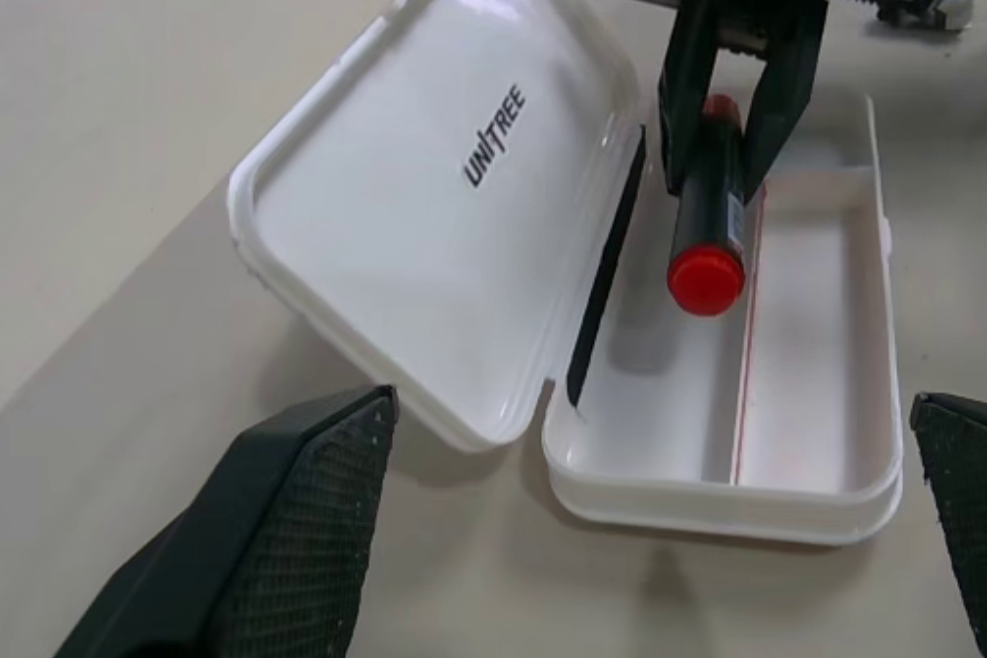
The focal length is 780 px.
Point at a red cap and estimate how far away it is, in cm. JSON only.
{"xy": [705, 277], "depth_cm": 20.4}
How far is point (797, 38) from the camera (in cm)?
22.9
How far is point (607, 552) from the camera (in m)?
0.192
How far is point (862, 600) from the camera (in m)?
0.173
